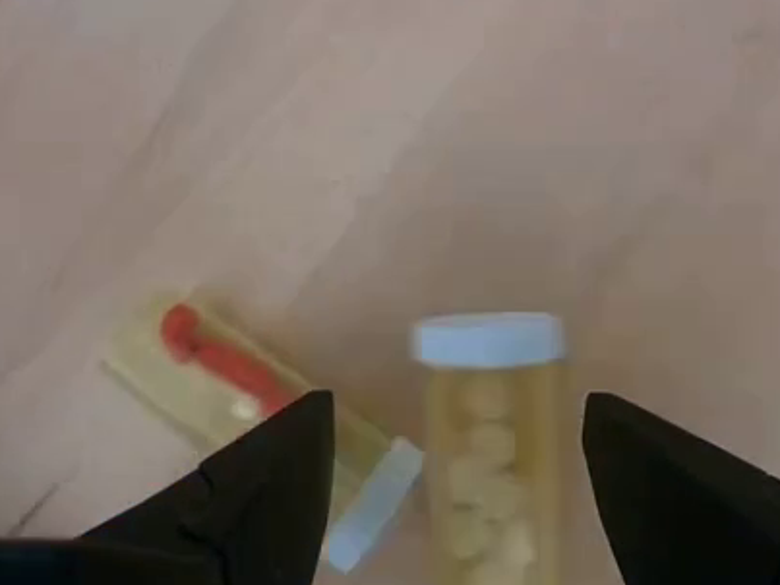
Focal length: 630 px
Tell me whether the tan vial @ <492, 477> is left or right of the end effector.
right

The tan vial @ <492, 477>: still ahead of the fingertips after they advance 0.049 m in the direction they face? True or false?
False.

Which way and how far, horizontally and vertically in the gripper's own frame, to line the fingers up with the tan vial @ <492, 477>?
Right 0.012 m, then down 0.030 m.

